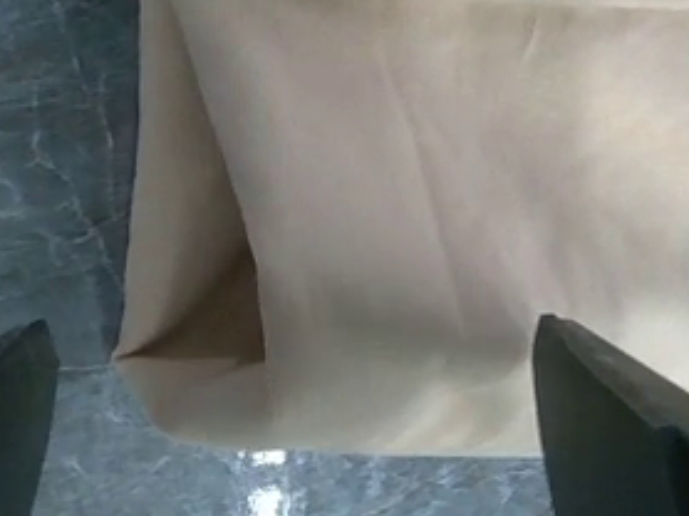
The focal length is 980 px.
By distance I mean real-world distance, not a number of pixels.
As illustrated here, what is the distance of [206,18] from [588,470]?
8.4cm

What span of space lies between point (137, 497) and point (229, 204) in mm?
63

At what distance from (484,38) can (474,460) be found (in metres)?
0.093

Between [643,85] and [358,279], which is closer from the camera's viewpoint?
[358,279]

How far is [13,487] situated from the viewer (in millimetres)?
127

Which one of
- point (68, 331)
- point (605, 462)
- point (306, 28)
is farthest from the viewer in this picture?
point (68, 331)

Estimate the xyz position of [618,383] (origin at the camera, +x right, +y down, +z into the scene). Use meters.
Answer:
(0.032, 0.015, 0.116)

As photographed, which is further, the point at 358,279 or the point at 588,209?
the point at 588,209

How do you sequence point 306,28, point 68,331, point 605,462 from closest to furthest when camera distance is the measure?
point 605,462 → point 306,28 → point 68,331

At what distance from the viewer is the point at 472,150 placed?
0.575 feet

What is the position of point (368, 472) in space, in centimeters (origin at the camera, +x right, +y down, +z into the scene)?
(0.5, 4.5, 20.6)

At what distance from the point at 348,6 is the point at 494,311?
0.060 metres

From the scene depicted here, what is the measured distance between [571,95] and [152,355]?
0.301 feet

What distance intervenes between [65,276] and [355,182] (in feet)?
0.184

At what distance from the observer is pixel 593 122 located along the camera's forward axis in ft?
0.619

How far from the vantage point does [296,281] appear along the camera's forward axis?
15.3 cm

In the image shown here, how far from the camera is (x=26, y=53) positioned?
0.529 ft

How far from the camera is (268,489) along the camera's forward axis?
7.81 inches

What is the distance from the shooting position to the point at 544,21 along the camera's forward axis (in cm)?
17.9

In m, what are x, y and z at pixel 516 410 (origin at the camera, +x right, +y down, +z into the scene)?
(0.031, 0.027, 0.176)

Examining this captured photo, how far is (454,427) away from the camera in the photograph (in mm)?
171

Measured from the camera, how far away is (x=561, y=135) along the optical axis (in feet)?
0.606
